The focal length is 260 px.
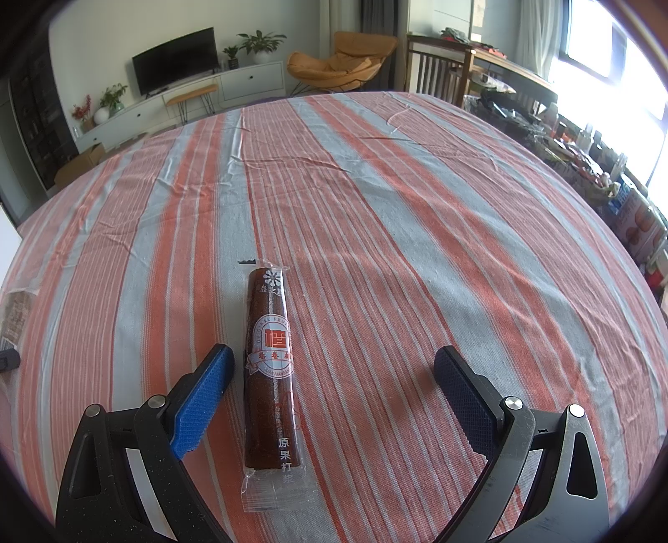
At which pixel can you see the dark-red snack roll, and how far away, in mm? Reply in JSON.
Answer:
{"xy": [269, 372], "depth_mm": 94}

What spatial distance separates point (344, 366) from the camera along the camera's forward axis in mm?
111

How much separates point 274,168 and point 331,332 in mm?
163

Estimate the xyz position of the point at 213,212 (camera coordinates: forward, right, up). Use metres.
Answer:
(0.180, -0.090, 0.049)

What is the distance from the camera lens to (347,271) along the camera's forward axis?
0.466 ft

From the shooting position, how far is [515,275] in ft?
0.454

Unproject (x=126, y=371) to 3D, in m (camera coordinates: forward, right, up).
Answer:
(0.104, -0.114, -0.053)

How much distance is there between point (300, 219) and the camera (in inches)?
6.73

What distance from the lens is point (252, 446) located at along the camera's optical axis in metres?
0.078

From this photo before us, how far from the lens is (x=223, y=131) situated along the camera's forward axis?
29.2cm

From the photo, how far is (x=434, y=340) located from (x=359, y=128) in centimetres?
25.9

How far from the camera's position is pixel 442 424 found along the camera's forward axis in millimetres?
92

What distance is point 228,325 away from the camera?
124 mm

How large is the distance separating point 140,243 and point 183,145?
0.650 feet

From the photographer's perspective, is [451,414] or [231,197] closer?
[451,414]

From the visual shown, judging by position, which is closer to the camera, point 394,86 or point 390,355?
point 390,355

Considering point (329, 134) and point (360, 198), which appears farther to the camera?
point (329, 134)

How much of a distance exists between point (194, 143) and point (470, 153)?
0.348 meters
